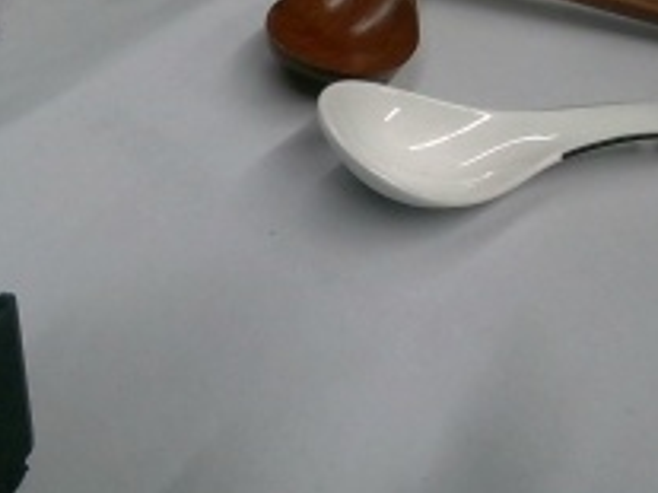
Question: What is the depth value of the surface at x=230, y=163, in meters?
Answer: 0.180 m.

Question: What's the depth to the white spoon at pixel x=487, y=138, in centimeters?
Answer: 18.5 cm.

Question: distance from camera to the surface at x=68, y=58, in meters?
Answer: 0.195 m.

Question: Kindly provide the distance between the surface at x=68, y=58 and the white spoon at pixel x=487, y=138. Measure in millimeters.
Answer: 119 mm.

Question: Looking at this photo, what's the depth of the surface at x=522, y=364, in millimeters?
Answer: 156 mm.

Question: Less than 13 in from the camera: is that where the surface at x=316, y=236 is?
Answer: Yes.

